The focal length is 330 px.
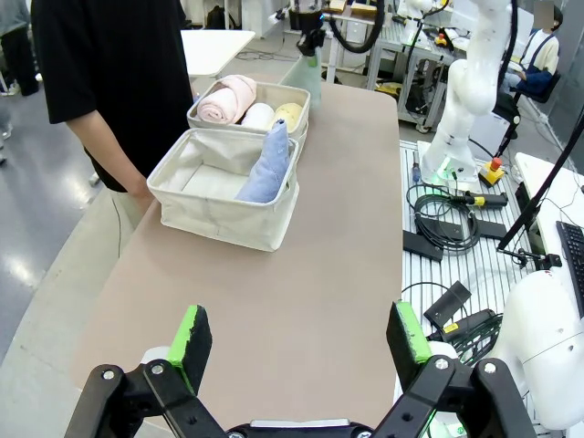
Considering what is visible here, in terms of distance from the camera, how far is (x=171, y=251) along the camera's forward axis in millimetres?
670

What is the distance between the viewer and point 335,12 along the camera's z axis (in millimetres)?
1972

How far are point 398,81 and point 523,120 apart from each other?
173.9 centimetres

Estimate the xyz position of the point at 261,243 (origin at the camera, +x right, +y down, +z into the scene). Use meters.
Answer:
(-0.061, 0.043, 0.672)

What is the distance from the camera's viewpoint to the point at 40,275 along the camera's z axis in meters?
1.548

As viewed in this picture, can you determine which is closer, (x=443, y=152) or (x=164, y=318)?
(x=164, y=318)

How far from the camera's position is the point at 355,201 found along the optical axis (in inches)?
31.19

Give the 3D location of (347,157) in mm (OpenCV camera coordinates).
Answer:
(156, -180, 896)

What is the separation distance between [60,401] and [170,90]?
4.821ft

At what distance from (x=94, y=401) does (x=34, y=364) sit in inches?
71.59

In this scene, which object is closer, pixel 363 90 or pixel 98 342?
pixel 98 342

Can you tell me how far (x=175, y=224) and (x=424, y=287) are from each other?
641 millimetres

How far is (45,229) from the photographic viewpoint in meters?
1.753

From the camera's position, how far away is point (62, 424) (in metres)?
1.050

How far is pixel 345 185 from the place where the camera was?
824mm

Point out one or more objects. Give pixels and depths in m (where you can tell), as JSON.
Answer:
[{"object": "yellow roll", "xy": [289, 113]}, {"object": "white roll", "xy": [257, 115], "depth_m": 0.864}]

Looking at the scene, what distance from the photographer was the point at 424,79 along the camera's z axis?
2.590 metres

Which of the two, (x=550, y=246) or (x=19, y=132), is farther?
(x=19, y=132)
